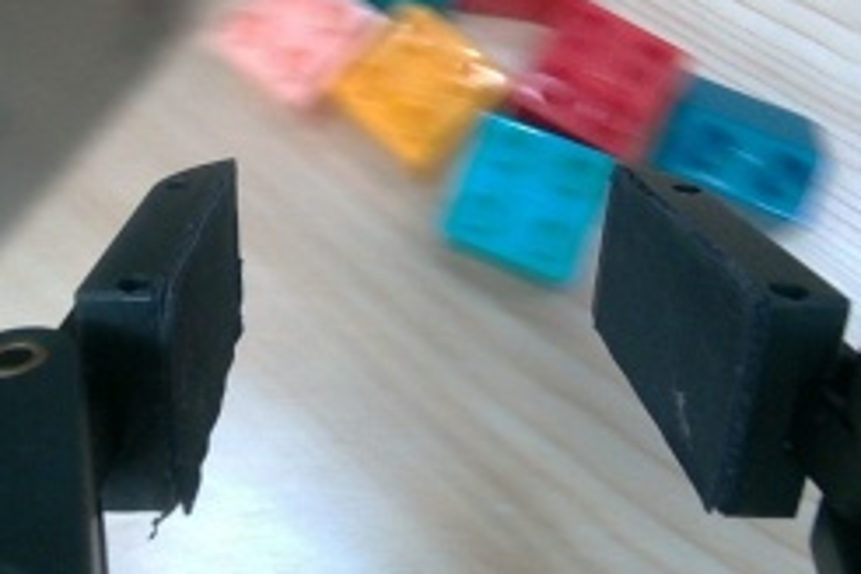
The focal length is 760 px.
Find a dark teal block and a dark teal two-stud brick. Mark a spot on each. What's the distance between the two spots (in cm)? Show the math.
Dark teal block: pixel (533, 180), depth ≈ 17.5 cm
Dark teal two-stud brick: pixel (740, 145), depth ≈ 16.5 cm
Gap in the image plane ≈ 4.3 cm
Depth gap = 17.5 − 16.5 = 1.0 cm
Total distance = √(gap in the image plane² + depth gap²) = √(4.3² + 1.0²) = 4.4 cm
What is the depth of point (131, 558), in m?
0.182
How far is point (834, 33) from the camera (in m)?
0.195
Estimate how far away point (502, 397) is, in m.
0.182
